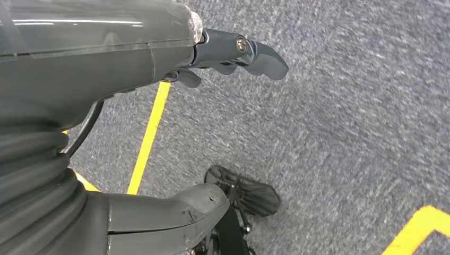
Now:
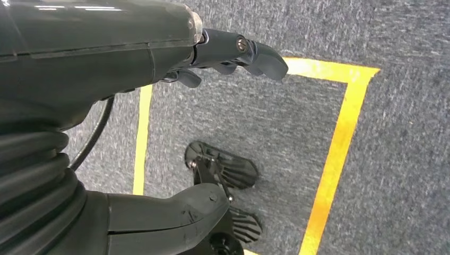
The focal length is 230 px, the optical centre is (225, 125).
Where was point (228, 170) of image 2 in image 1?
[249, 197]
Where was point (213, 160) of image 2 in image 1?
[233, 186]
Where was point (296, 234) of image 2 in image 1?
out of view
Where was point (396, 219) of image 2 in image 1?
out of view
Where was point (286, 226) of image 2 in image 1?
out of view
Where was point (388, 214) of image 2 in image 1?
out of view
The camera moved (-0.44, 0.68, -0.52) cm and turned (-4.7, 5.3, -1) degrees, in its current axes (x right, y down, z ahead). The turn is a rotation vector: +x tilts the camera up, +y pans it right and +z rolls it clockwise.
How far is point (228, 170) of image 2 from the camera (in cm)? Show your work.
In image 1: (249, 197)
Lens distortion: small
With the camera's turn undone = (249, 197) rotated by (4.7, -5.3, 1) degrees = (226, 177)
Parallax in y = 177 - 170 = 7 px, too small to triangulate
Depth: about 30.2 cm
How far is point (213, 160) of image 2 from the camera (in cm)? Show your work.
In image 1: (233, 186)
Lens distortion: small
With the camera's turn undone = (233, 186) rotated by (4.7, -5.3, 1) degrees = (211, 166)
Parallax in y = 166 - 160 = 6 px, too small to triangulate
Depth: about 30.6 cm
